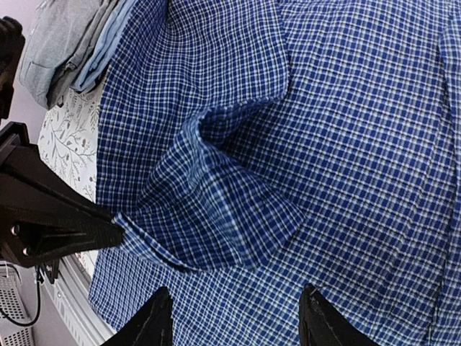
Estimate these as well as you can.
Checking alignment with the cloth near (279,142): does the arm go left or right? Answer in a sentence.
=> In this image, the cloth near (279,142) sits on the gripper's right.
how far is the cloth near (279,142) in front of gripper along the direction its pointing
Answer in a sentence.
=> Projected onto the approach axis, the distance from the fingertips to the cloth near (279,142) comes to 85 millimeters.
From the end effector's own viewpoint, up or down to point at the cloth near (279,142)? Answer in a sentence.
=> Per the wrist feed, pointing the jaws at the cloth near (279,142) needs a move up.
